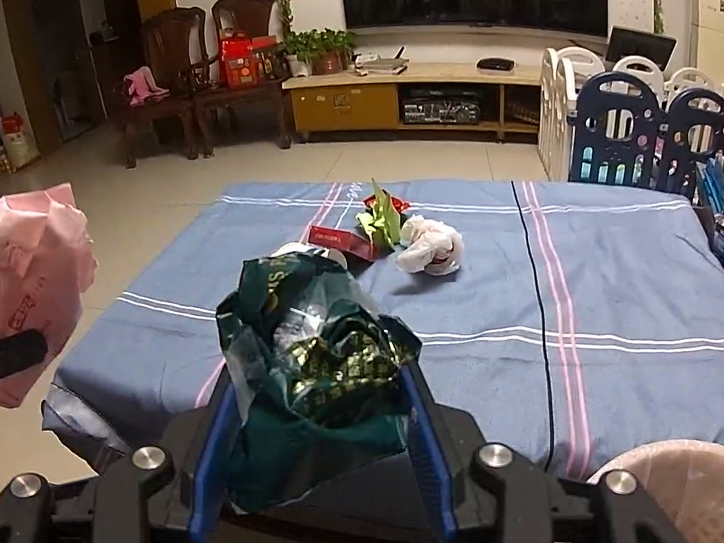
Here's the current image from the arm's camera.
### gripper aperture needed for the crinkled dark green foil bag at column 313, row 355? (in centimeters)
4.3 centimeters

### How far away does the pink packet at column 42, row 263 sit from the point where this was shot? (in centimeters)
16.2 centimeters

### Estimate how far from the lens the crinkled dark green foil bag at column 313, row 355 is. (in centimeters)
10.7 centimeters

